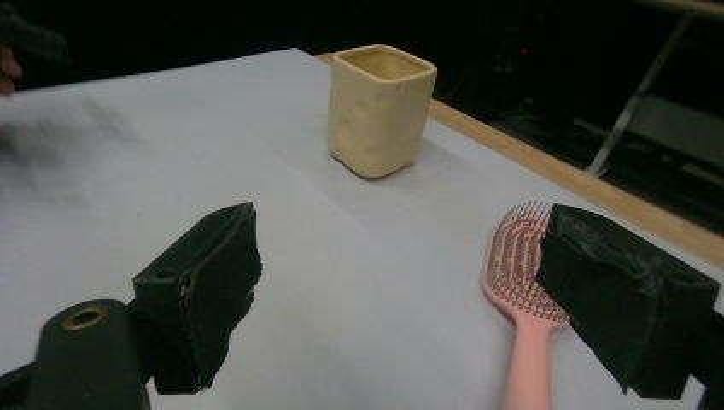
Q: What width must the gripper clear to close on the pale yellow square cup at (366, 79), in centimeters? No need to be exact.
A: Around 10 centimeters.
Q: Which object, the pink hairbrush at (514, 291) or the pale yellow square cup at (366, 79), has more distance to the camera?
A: The pale yellow square cup.
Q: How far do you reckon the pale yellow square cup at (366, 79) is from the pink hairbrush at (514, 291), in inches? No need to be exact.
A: Around 8 inches.
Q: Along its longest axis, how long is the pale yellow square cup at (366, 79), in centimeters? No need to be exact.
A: Around 14 centimeters.
